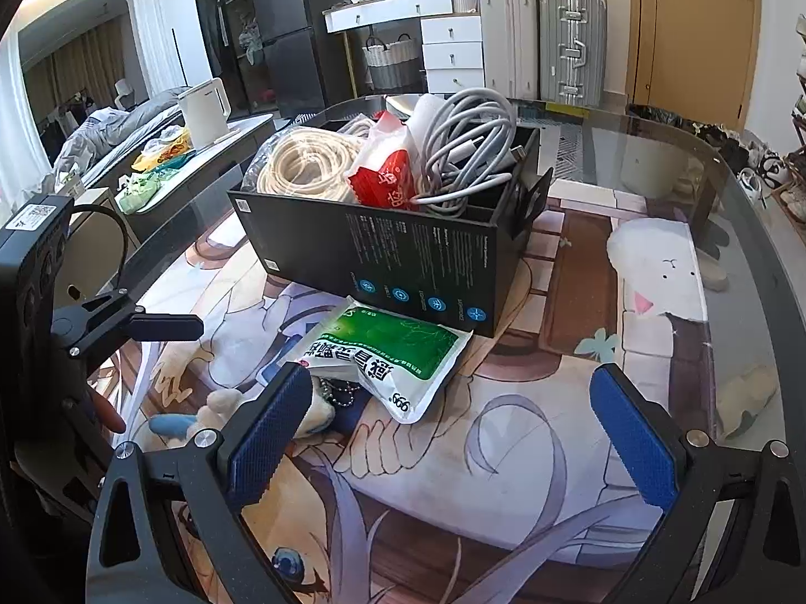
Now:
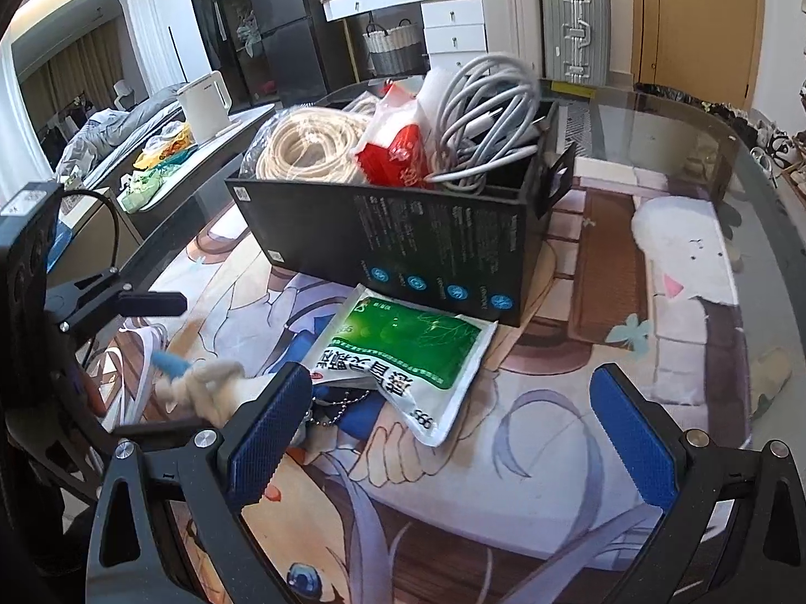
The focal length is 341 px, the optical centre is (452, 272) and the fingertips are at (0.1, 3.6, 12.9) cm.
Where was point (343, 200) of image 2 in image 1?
[337, 217]
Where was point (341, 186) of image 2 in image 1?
[334, 204]
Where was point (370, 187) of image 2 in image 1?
[360, 207]
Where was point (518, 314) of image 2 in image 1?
[492, 326]
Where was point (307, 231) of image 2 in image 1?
[302, 243]
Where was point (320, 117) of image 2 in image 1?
[318, 138]
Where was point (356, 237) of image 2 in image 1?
[347, 251]
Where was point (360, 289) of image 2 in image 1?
[349, 299]
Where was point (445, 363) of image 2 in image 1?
[424, 361]
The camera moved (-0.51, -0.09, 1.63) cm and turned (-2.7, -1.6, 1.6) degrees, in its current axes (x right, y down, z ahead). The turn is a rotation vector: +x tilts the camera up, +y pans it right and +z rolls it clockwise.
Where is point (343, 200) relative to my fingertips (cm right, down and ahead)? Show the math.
Same point in image 1: (337, 217)
Lens distortion: small
Without the rotation = (337, 217) rotated by (2.7, 1.6, -1.6) degrees = (345, 204)
Parallax in y = 204 - 200 = 4 px, too small to triangulate
Estimated depth: about 14.2 cm
Right of the camera: about -4.8 cm
Down from the camera: about -3.2 cm
Offset = (right, down, depth) - fingertips = (-4.8, -3.2, 14.2) - (0.1, 3.6, 12.9) = (-4.9, -6.8, 1.3) cm
Is that point where the fingertips would close? no
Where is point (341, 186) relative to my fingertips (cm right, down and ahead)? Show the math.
Same point in image 1: (334, 204)
Lens distortion: small
Without the rotation = (334, 204) rotated by (2.7, 1.6, -1.6) degrees = (341, 191)
Parallax in y = 191 - 186 = 5 px, too small to triangulate
Estimated depth: about 13.7 cm
Right of the camera: about -4.8 cm
Down from the camera: about -3.7 cm
Offset = (right, down, depth) - fingertips = (-4.8, -3.7, 13.7) - (0.1, 3.6, 12.9) = (-4.9, -7.3, 0.8) cm
Is that point where the fingertips would close? no
